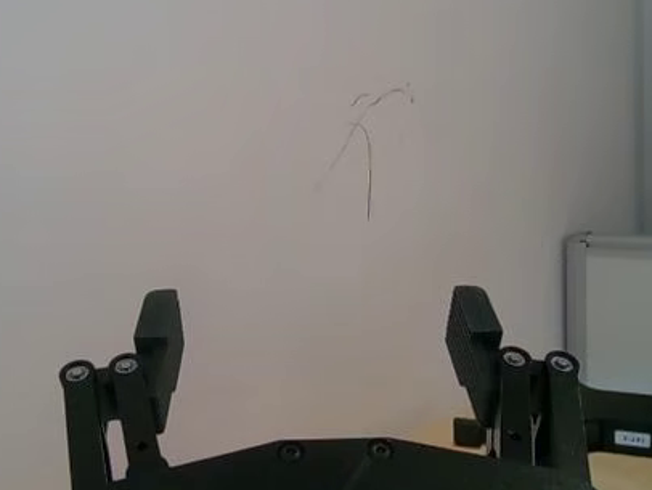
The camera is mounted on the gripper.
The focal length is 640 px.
Q: Tell me how much more distant the spot at (x=511, y=57) is than the spot at (x=254, y=79). (Unit: mm) Return JSON.
A: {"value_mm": 263}
Q: Let me check the distance from the spot at (x=511, y=57) to the spot at (x=270, y=373). (Unit: mm) Return JSON.
A: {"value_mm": 543}
Q: What's the z-distance of the spot at (x=344, y=228) from the camera in mm? Return JSON.
A: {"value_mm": 686}
Q: Along the optical axis, what's the offset from the spot at (x=81, y=90) to the spot at (x=270, y=373) in mm? Return JSON.
A: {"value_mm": 136}
